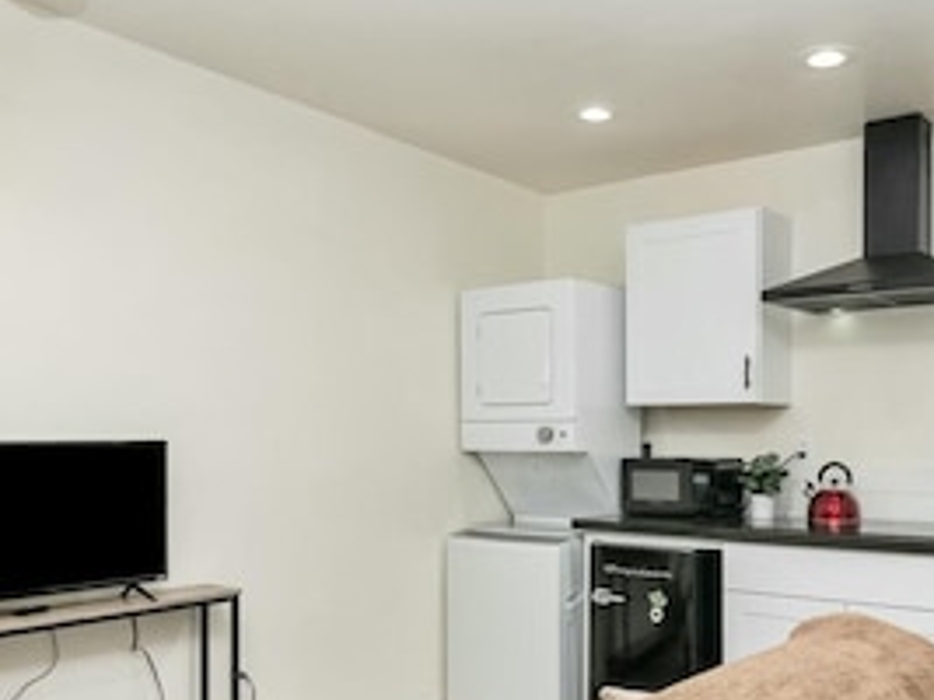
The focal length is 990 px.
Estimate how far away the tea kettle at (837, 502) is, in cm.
393.0
